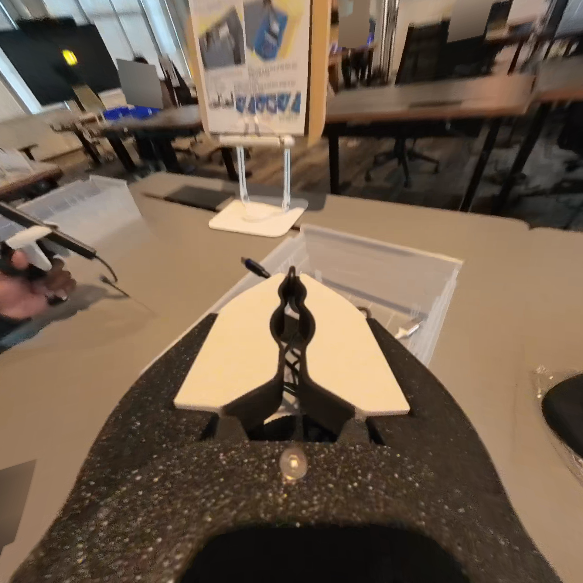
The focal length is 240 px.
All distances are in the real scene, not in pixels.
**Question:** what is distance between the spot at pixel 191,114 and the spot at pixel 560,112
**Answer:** About 3.74 metres, straight-line.

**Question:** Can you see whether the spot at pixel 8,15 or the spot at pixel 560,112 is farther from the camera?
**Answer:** The spot at pixel 8,15, I'd say.

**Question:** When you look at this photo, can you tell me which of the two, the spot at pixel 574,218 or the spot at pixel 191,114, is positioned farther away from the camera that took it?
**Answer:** The spot at pixel 191,114, it's more distant.

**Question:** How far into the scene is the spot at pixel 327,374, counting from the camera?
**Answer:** The camera is 0.07 metres from the spot at pixel 327,374.

